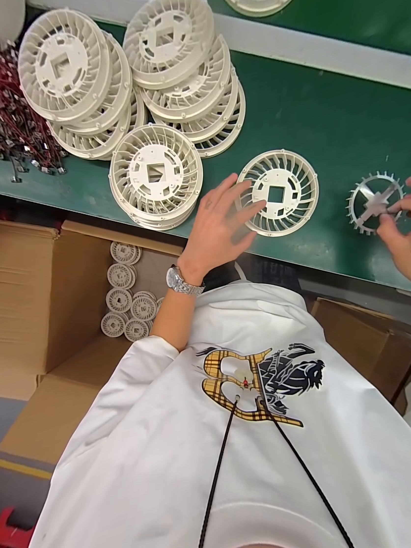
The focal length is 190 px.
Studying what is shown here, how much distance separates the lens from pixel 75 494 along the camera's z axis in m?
0.178

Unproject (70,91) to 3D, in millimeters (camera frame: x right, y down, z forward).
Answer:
(-185, -249, 264)

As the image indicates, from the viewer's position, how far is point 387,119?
1.024 ft

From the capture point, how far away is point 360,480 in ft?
0.522

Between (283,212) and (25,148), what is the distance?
0.454 meters

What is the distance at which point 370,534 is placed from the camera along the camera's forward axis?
0.133m

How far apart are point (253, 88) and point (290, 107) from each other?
0.215ft

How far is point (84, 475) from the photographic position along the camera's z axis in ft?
0.617

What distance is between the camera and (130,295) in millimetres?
1119

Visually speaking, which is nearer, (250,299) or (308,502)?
(308,502)

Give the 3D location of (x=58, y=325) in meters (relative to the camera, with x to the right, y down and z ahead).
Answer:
(-0.594, 0.209, 0.782)

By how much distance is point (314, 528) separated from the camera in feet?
0.440

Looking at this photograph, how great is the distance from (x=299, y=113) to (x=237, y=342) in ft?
1.370

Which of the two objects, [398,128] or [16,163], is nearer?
[398,128]

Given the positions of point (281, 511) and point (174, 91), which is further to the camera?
point (174, 91)

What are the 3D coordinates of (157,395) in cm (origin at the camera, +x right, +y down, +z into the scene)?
(-6.3, 15.8, 25.1)

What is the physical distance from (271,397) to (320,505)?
0.121 metres

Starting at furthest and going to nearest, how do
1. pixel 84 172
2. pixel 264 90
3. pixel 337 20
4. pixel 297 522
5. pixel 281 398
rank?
pixel 337 20, pixel 84 172, pixel 264 90, pixel 281 398, pixel 297 522

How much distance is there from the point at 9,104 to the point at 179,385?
502 millimetres

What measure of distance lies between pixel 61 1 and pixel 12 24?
0.296ft

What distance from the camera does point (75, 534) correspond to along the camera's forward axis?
0.159 meters

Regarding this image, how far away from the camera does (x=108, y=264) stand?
1.059 metres

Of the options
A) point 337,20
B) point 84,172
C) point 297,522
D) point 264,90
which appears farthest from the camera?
point 337,20
